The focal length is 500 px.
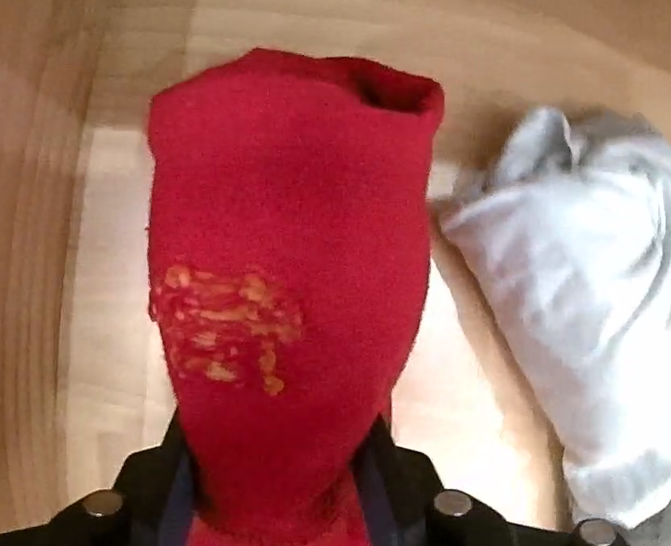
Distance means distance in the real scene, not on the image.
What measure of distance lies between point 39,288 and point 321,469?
3.27 inches

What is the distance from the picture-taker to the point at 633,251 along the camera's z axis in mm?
99

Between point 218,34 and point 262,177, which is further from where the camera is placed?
point 218,34

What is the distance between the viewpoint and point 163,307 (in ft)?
0.26

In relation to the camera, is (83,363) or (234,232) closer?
(234,232)

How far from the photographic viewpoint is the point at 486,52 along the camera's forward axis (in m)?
0.13

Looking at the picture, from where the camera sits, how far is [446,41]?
128mm

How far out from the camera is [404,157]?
8.3 cm

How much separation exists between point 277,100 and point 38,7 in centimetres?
6.7

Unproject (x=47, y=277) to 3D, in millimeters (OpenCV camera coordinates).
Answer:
(-74, 1, 113)

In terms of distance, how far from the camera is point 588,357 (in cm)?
9.6

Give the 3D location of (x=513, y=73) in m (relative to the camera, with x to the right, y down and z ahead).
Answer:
(0.054, -0.058, 0.131)

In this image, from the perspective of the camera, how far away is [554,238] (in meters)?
0.10

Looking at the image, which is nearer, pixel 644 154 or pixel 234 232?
pixel 234 232

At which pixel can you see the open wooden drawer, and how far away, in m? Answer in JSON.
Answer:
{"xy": [2, 203], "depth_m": 0.089}

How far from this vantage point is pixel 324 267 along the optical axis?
0.261 feet

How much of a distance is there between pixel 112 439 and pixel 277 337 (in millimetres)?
74

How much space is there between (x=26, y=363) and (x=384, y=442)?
8.9 cm
